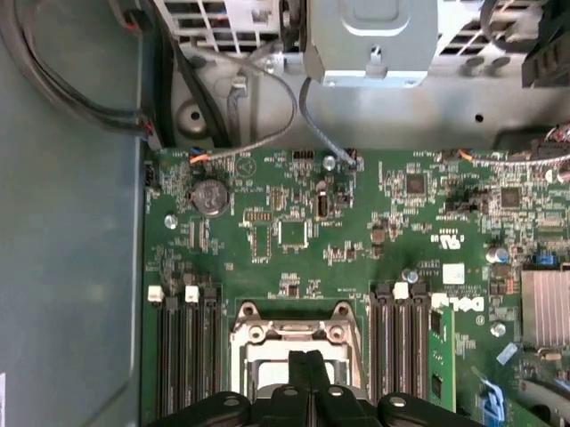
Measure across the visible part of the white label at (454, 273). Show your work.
Real size ~ 1.3 cm
Endpoints: (442, 273), (464, 273)
Apparent size = 464 - 442 = 22 px
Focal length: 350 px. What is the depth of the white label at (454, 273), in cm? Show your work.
Depth = focal length * real size / apparent size = 350 * 1.3 / 22 = 20.7 cm
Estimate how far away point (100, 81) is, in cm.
15.9
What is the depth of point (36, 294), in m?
0.12
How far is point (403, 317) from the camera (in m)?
0.20
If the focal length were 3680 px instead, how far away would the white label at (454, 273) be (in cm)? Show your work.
Depth = focal length * real size / apparent size = 3680 * 1.3 / 22 = 217.5 cm
